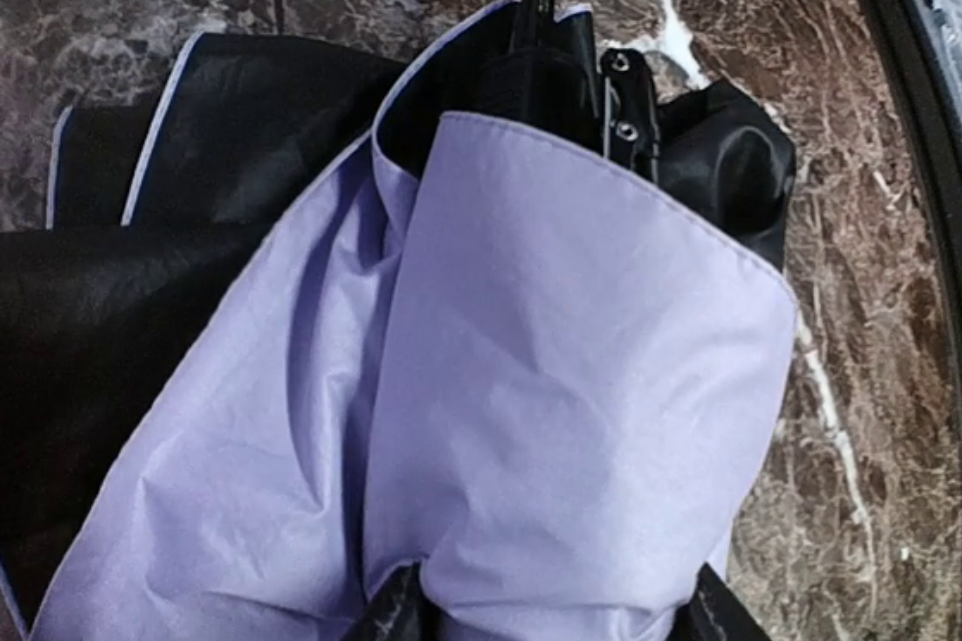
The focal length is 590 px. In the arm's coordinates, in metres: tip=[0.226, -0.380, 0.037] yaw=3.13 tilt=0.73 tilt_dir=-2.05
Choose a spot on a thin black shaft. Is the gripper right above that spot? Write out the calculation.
Thin black shaft: pixel (535, 24)
Where the gripper would land: (551, 591)
Gap right in the picture ≈ -0.006 m
Gap up in the picture ≈ 0.099 m
Picture right, in the arm's axes = (cos(yaw), sin(yaw)) = (cos(3.13), sin(3.13)) = (-1.000, 0.012)
Picture up, in the arm's axes = (-sin(yaw), cos(yaw)) = (-0.012, -1.000)
Move = gap right · picture right + gap up · picture up = -0.006 · (-1.000, 0.012) + 0.099 · (-0.012, -1.000) = (0.005, -0.099) m
New position = tip + move = (0.226, -0.380) + (0.005, -0.099) = (0.231, -0.479) m
Length of the move = √(0.005² + (-0.099)²) = 0.099 m
Lined up (within 0.02 m)? 0.099 ≥ 0.02, so no
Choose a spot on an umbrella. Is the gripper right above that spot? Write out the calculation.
Umbrella: pixel (397, 362)
Where the gripper would land: (551, 591)
Gap right in the picture ≈ -0.026 m
Gap up in the picture ≈ 0.040 m
Picture right, in the arm's axes = (cos(yaw), sin(yaw)) = (cos(3.13), sin(3.13)) = (-1.000, 0.012)
Picture up, in the arm's axes = (-sin(yaw), cos(yaw)) = (-0.012, -1.000)
Move = gap right · picture right + gap up · picture up = -0.026 · (-1.000, 0.012) + 0.040 · (-0.012, -1.000) = (0.026, -0.040) m
New position = tip + move = (0.226, -0.380) + (0.026, -0.040) = (0.252, -0.420) m
Length of the move = √(0.026² + (-0.040)²) = 0.048 m
Lined up (within 0.02 m)? 0.048 ≥ 0.02, so no
